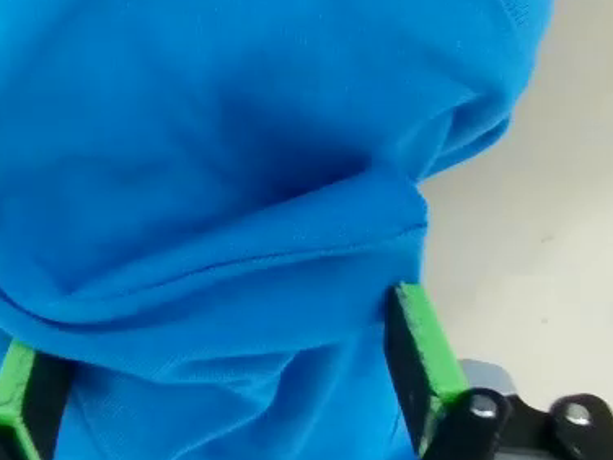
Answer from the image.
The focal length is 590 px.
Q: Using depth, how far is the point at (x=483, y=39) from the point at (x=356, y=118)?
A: 3.1 centimetres
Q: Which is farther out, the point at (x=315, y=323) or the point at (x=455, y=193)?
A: The point at (x=455, y=193)
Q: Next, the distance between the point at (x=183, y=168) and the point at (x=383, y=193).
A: 4.2 centimetres
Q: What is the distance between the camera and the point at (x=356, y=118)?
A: 12.2 centimetres
